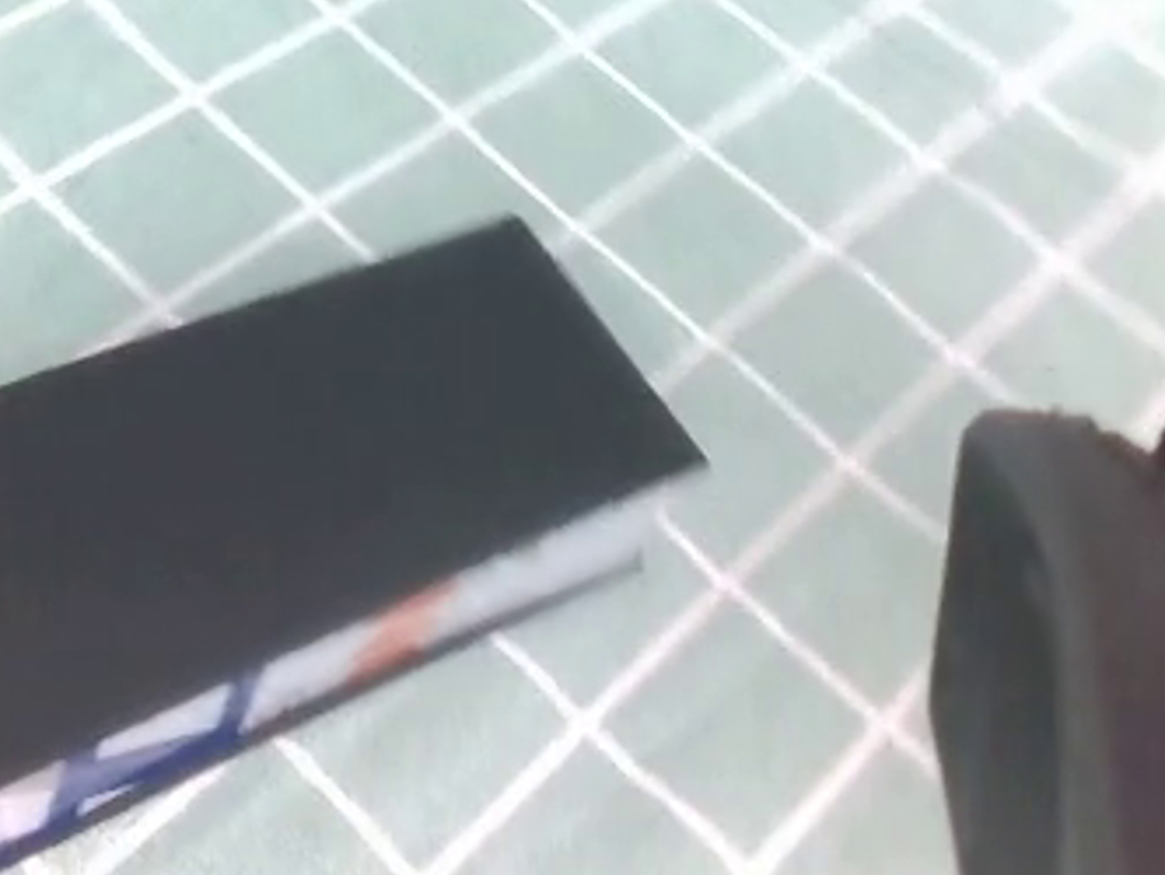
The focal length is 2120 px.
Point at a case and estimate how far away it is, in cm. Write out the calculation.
Position in the image: (197, 523)
Edge pixels: (102, 351), (284, 730)
Size in pixels = sqrt((284 - 102)**2 + (730 - 351)**2) = 420 px
Real size ~ 7.5 cm
Distance from the camera = focal length * real size / size in pixels = 2120 * 7.5 / 420 = 37.9 cm
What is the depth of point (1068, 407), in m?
0.479
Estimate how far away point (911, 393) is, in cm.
46.9
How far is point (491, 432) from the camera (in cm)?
38.5
